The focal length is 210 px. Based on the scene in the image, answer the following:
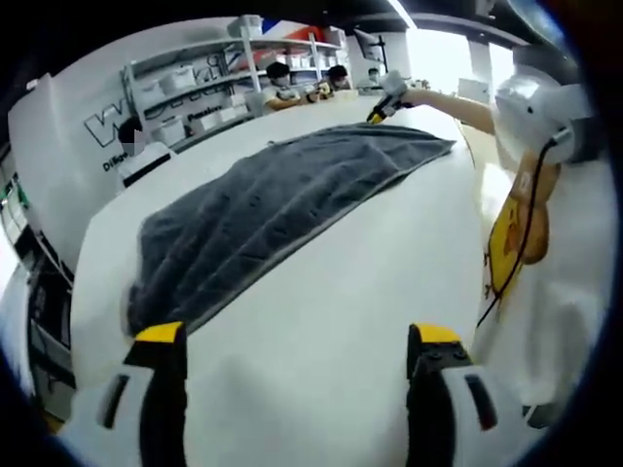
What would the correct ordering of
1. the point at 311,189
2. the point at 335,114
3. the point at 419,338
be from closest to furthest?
1. the point at 419,338
2. the point at 311,189
3. the point at 335,114

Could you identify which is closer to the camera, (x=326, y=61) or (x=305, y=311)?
(x=305, y=311)

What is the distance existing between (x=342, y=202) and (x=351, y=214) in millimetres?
23

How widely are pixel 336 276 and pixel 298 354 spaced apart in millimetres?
78

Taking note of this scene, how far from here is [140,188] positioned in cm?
59.9

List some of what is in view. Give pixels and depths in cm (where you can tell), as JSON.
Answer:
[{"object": "white garment", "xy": [545, 293]}, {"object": "towel", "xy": [277, 209], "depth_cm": 25.8}, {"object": "white tabletop", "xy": [332, 320], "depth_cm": 15.1}]

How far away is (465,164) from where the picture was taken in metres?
0.316

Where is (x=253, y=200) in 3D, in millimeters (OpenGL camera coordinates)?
(-73, 46, -281)

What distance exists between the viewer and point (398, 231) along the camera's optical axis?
21.3 cm

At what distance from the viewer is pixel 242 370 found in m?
0.126

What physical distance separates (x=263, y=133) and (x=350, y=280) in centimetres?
71.4

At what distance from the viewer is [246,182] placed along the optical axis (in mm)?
321

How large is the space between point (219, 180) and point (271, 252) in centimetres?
23.8

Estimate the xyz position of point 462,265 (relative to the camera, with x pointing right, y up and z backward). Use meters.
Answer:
(0.157, -0.031, -0.159)

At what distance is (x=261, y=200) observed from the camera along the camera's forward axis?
279 mm

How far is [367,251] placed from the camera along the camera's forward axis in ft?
0.652

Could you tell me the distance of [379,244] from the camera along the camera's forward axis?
20.3 centimetres
